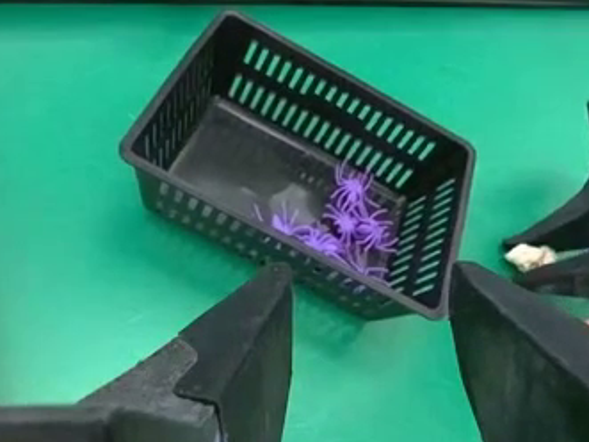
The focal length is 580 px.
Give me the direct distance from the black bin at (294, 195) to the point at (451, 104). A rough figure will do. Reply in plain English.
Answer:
Estimated: 16 cm.
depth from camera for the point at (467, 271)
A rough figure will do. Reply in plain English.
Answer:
The depth is 10 cm.
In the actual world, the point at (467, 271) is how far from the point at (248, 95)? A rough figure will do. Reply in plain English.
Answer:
The distance is about 25 cm.
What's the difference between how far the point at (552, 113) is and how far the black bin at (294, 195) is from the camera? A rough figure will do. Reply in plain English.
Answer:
It's 13 cm farther away.
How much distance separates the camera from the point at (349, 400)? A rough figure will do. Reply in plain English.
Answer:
Somewhere near 28 cm.
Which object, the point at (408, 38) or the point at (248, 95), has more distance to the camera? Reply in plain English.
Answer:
Farther: the point at (408, 38)
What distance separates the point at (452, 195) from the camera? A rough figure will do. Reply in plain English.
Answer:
30 cm.
